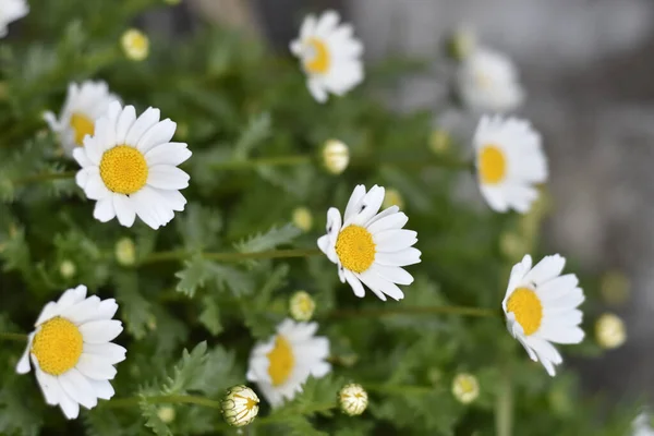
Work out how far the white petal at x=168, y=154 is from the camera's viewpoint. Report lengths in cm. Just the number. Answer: 27.3
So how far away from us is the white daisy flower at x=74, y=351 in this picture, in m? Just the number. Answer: 0.271
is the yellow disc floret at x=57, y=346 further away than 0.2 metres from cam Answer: yep
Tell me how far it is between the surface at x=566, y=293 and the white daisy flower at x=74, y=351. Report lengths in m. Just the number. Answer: 0.121
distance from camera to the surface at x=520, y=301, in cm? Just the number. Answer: 28.9
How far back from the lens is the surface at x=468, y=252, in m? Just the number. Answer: 0.386
